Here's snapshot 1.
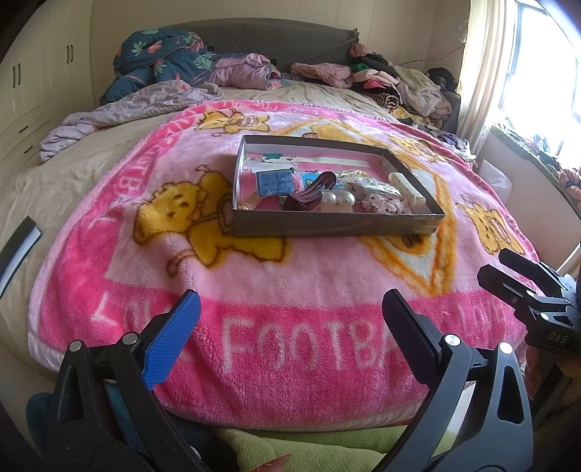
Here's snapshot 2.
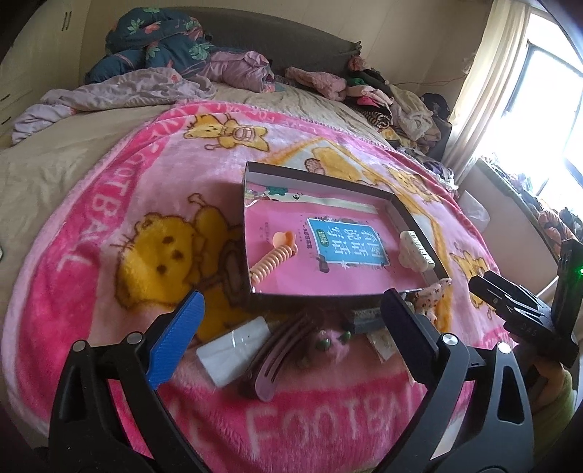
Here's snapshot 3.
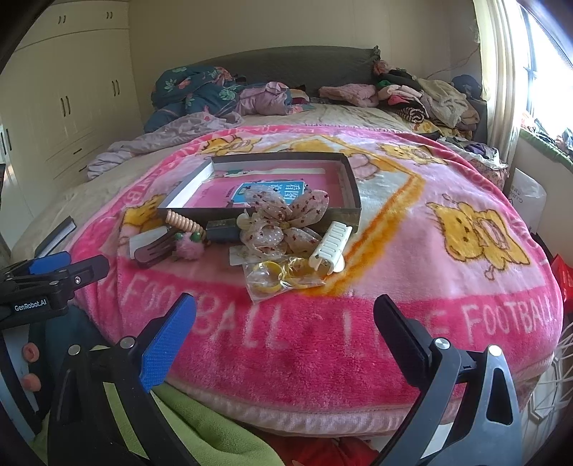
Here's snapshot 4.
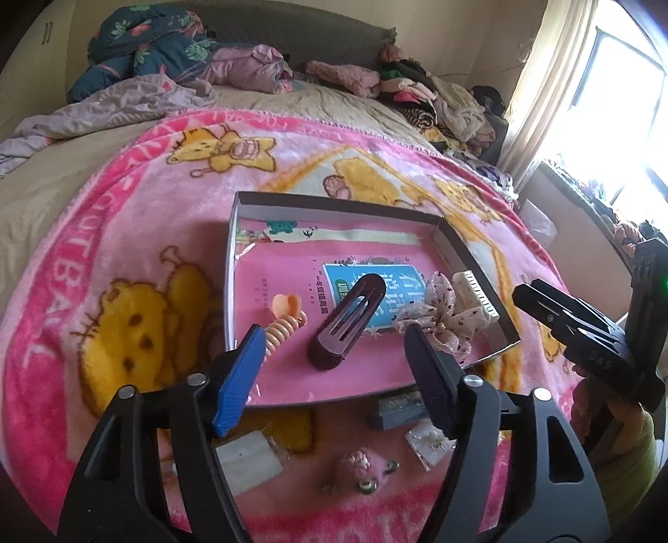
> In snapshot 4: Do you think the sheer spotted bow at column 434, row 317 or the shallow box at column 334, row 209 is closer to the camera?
the sheer spotted bow
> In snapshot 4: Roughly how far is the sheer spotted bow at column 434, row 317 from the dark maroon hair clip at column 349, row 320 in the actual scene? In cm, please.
8.8 centimetres
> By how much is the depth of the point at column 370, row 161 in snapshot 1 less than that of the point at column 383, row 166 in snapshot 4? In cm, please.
10.8 centimetres
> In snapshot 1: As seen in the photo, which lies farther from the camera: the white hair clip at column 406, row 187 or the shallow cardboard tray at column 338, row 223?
the white hair clip
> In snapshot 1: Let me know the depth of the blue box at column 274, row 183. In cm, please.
26.8 centimetres
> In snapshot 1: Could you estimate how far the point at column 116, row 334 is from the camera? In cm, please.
15.2 centimetres
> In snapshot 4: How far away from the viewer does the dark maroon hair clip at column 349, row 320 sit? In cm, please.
22.8 centimetres
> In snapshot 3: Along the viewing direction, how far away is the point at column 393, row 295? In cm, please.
21.2 centimetres
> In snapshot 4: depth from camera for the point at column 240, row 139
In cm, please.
45.0 centimetres
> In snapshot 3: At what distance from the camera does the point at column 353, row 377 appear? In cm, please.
16.4 centimetres
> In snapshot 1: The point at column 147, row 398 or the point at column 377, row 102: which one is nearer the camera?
the point at column 147, row 398
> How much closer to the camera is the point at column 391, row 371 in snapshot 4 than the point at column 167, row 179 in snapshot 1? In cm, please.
11.7 centimetres
